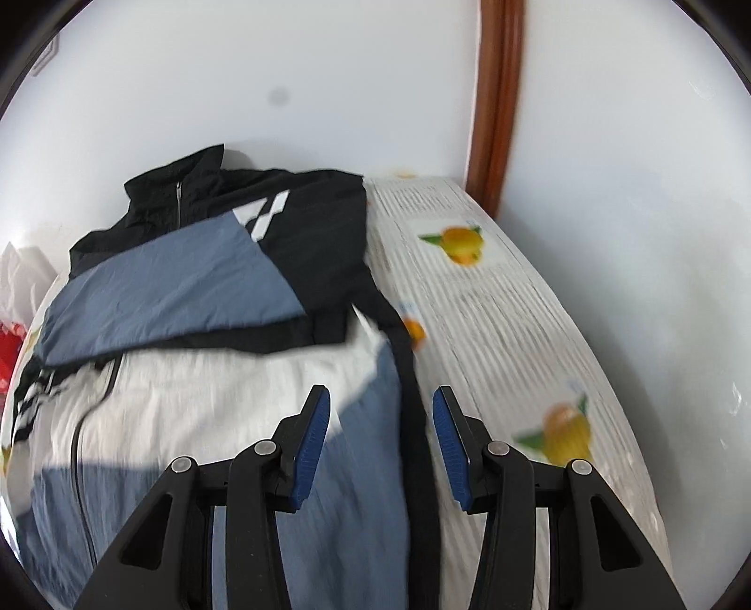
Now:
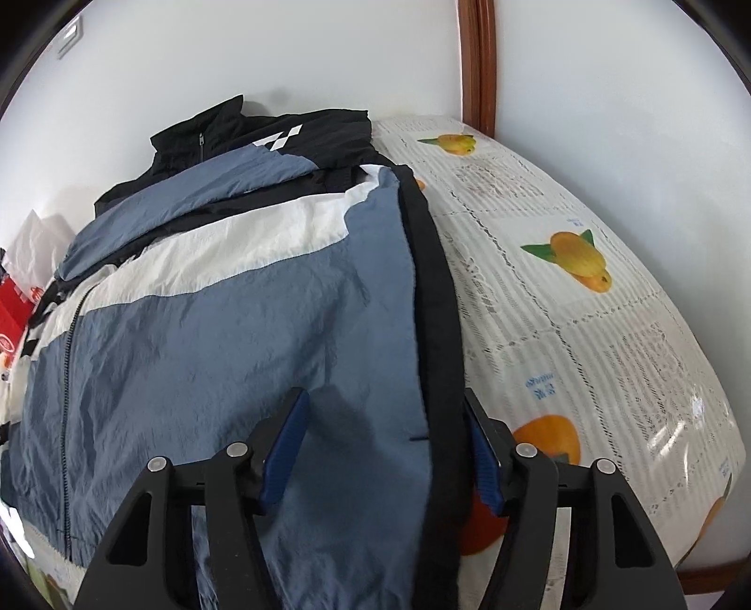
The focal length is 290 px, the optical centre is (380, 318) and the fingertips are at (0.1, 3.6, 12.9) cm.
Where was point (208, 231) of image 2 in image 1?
[192, 394]
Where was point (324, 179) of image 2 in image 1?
[312, 328]
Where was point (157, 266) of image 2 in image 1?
[146, 427]
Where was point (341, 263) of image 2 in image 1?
[337, 470]
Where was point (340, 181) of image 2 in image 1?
[330, 330]
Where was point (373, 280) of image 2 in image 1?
[370, 508]
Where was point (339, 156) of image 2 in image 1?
[328, 299]
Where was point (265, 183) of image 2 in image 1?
[246, 323]
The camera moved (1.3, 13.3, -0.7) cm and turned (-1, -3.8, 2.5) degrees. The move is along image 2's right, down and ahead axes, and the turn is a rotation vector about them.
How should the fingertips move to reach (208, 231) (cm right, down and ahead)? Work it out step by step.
In image 1: (192, 394)
Lens distortion: too large to triangulate
Estimated depth ≈ 21.4 cm
Right of the camera ≈ -15.1 cm
Down from the camera ≈ -7.7 cm
Offset = (right, down, depth) - fingertips = (-15.1, -7.7, 21.4) - (0.1, 3.6, 12.9) = (-15.2, -11.3, 8.5) cm
Between the fingers? no
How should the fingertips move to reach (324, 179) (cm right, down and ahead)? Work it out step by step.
In image 1: (312, 328)
Lens distortion: too large to triangulate
Estimated depth ≈ 24.3 cm
Right of the camera ≈ -5.2 cm
Down from the camera ≈ -12.9 cm
Offset = (right, down, depth) - fingertips = (-5.2, -12.9, 24.3) - (0.1, 3.6, 12.9) = (-5.3, -16.5, 11.4) cm
Between the fingers? no
